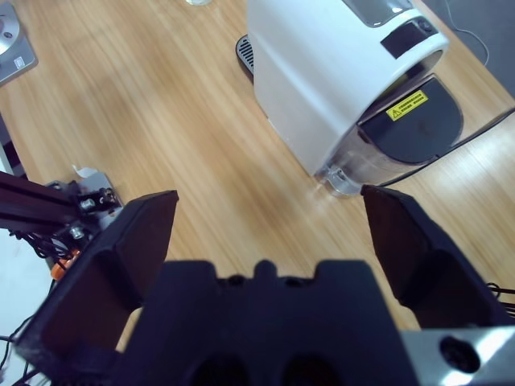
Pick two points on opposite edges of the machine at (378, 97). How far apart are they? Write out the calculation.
Real size: about 26.0 cm
Endpoints: (256, 97), (452, 97)
Apparent size = 452 - 256 = 196 px
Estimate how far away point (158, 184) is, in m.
0.376
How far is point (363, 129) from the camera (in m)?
0.224
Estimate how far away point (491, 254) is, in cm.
37.3
